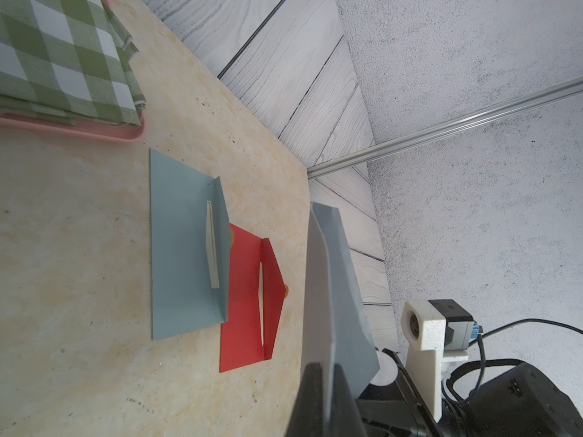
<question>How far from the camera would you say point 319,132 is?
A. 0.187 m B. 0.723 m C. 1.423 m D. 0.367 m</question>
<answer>B</answer>
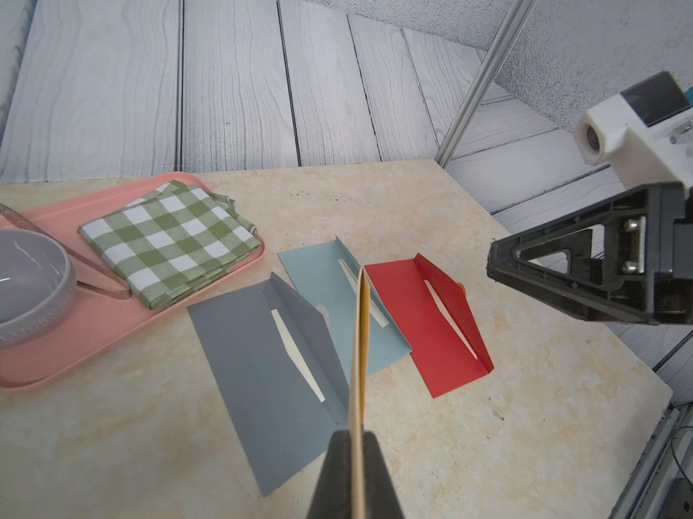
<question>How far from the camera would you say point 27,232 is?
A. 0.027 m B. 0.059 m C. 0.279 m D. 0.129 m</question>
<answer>C</answer>
